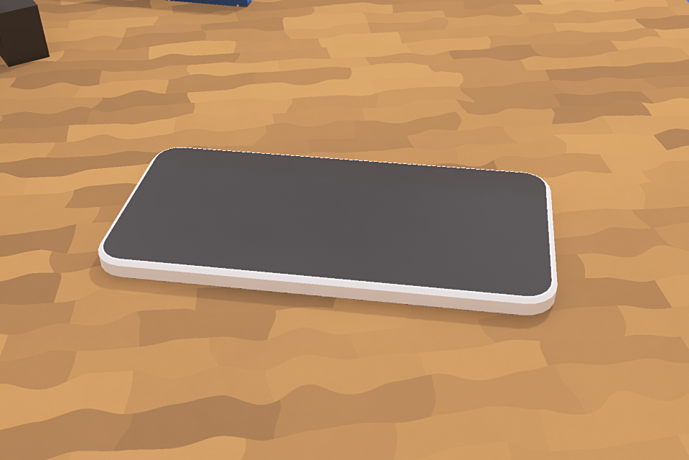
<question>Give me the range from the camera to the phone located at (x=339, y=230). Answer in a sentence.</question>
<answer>The picture puts the phone located at (x=339, y=230) at a depth of 30 centimetres.</answer>
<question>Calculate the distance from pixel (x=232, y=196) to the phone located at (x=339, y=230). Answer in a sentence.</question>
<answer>Measured point to point, pixel (x=232, y=196) and the phone located at (x=339, y=230) are 5 centimetres apart.</answer>
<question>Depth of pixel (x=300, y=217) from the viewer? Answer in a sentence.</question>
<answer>Relative to the camera, pixel (x=300, y=217) sits at a depth of 31 centimetres.</answer>
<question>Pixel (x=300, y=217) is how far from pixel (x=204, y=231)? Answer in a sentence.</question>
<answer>The vector from pixel (x=204, y=231) to pixel (x=300, y=217) has a length of 4 centimetres.</answer>
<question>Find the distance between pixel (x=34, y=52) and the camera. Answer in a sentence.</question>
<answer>In camera coordinates, pixel (x=34, y=52) has a depth of 43 centimetres.</answer>
